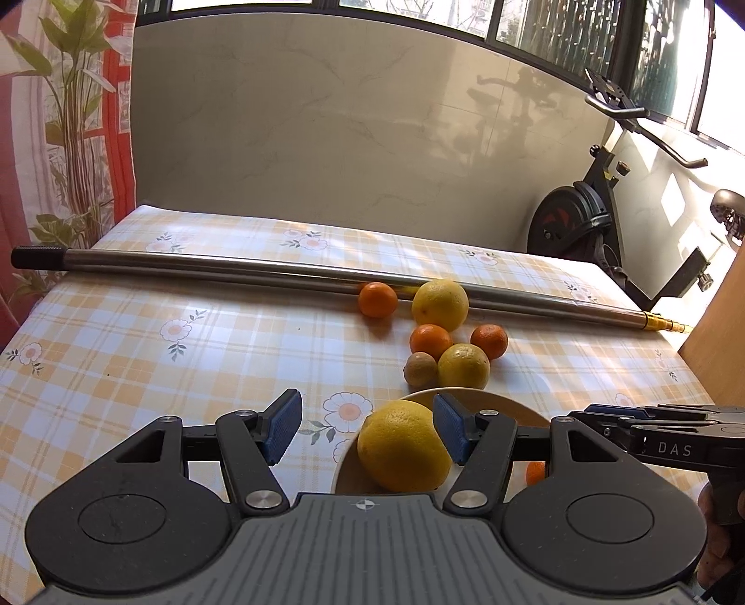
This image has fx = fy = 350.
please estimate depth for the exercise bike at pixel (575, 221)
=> Seen from the camera, the exercise bike at pixel (575, 221) lies at a depth of 115.1 cm.
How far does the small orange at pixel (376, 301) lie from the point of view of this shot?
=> The small orange at pixel (376, 301) sits 34.5 cm from the camera.
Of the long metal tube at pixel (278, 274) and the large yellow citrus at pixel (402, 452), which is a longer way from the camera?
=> As for the long metal tube at pixel (278, 274) and the large yellow citrus at pixel (402, 452), the farther away is the long metal tube.
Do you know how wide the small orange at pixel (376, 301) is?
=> The small orange at pixel (376, 301) is approximately 3.9 cm in width.
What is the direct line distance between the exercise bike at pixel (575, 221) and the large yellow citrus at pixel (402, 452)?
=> The distance from the exercise bike at pixel (575, 221) to the large yellow citrus at pixel (402, 452) is 132.9 cm.
